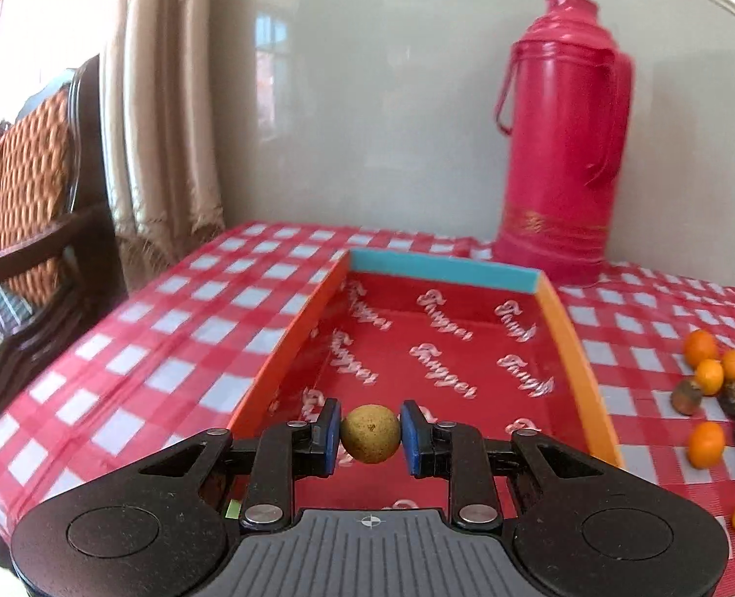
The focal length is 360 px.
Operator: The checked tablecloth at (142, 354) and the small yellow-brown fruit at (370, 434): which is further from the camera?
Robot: the checked tablecloth
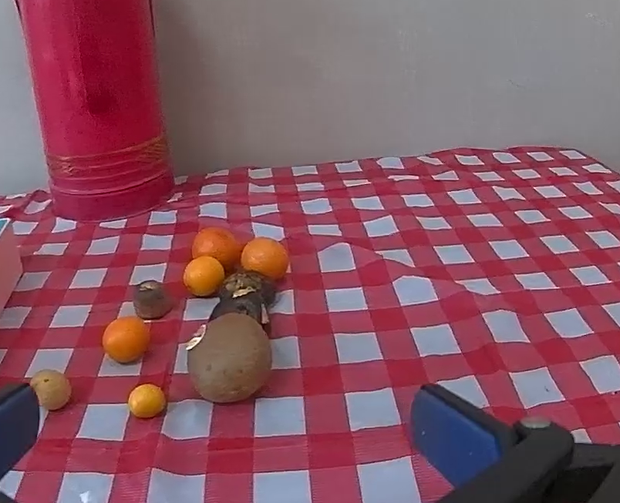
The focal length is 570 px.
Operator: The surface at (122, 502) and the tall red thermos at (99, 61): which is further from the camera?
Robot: the tall red thermos at (99, 61)
